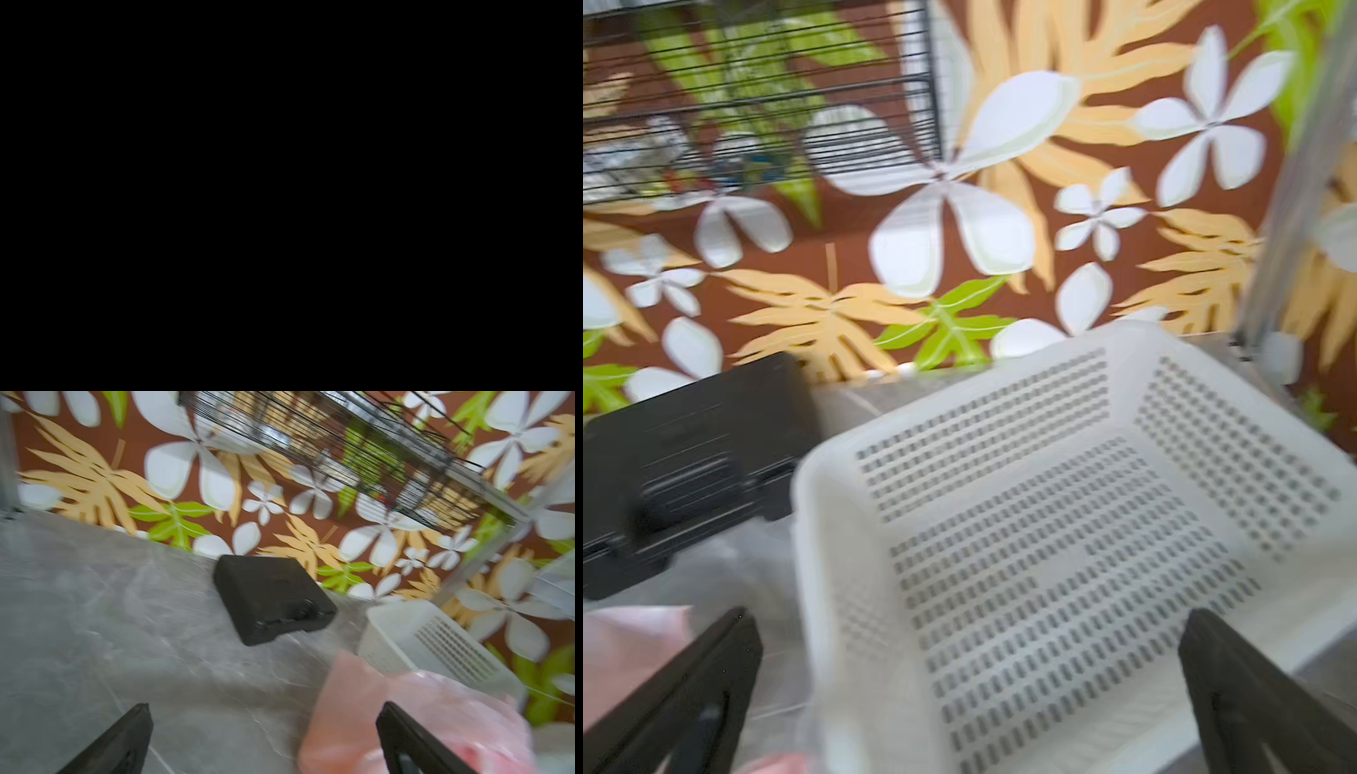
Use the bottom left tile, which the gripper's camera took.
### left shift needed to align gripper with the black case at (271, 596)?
No.

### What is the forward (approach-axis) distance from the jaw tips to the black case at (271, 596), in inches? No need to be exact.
13 inches.

